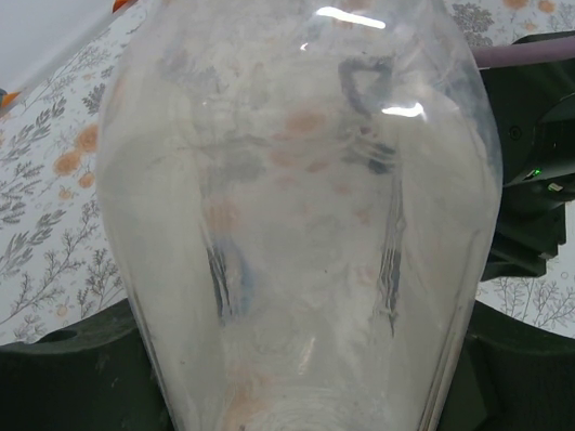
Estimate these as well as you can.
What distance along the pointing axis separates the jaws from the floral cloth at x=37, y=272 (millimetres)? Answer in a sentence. The floral cloth at x=37, y=272 lies ahead of the gripper tips, along the gripper axis, by 137 mm.
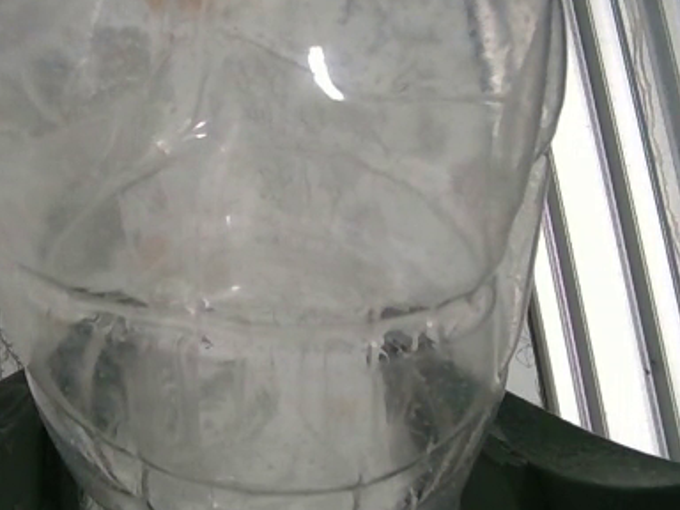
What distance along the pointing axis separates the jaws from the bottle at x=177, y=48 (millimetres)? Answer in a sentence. The bottle at x=177, y=48 lies ahead of the gripper tips, along the gripper axis, by 202 mm.
